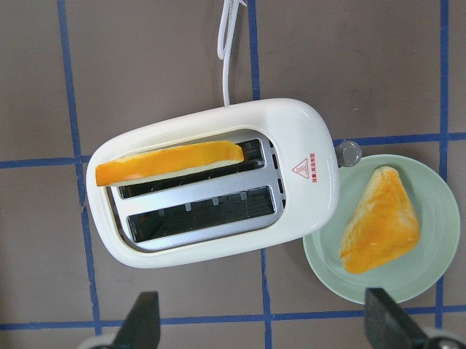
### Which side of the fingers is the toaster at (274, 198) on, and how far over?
Right: 2.2cm

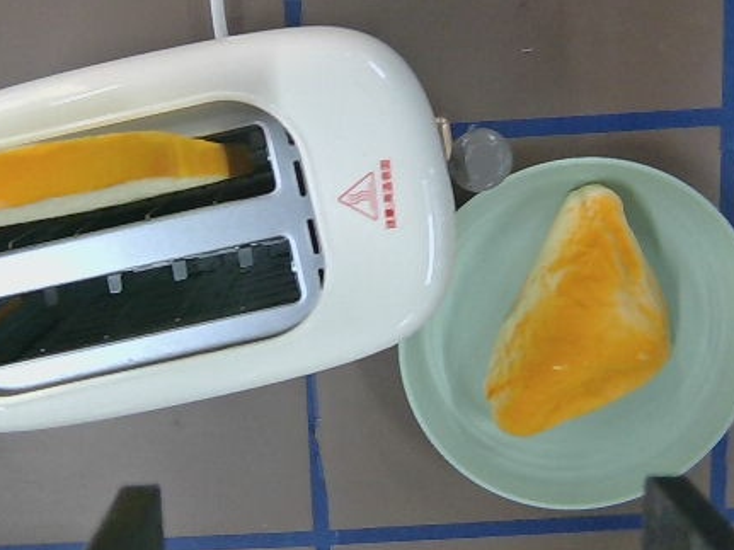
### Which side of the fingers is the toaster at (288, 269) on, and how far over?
Left: 3.2cm

